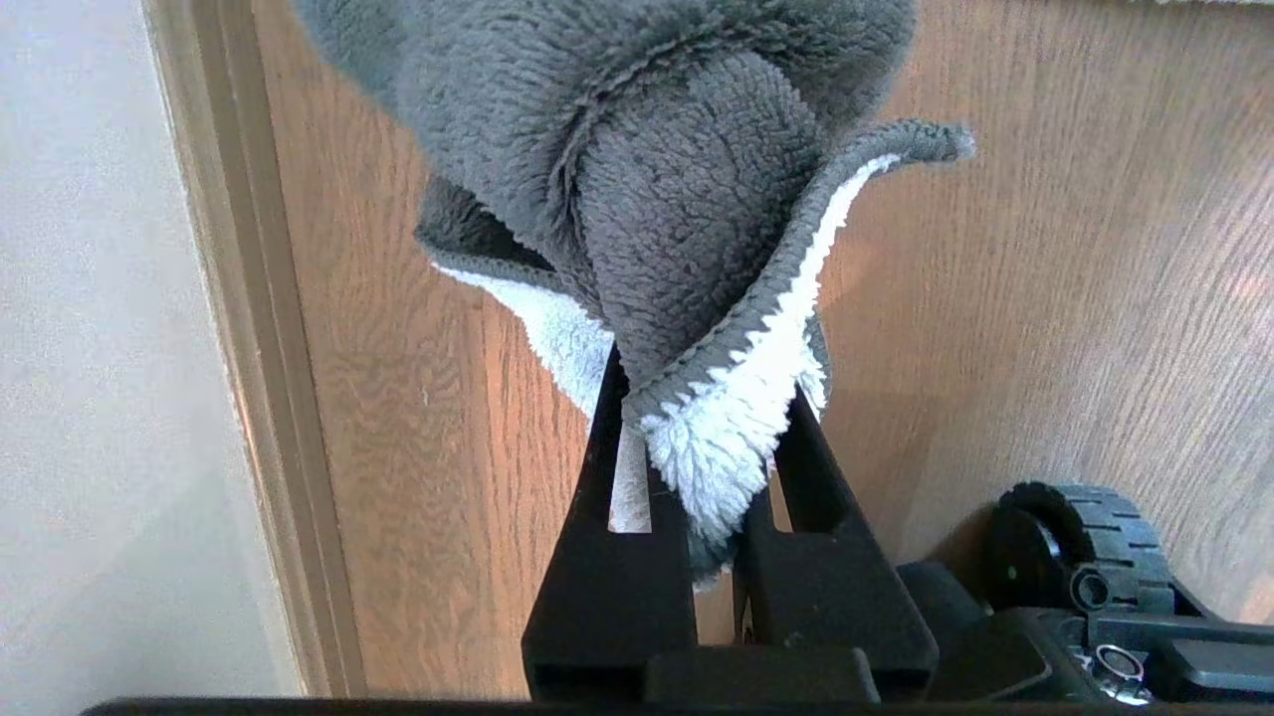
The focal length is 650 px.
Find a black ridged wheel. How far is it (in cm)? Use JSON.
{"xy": [1059, 560], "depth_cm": 43.5}
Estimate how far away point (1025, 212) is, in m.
0.446
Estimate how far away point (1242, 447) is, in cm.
52.3
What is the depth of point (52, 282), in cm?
29.2
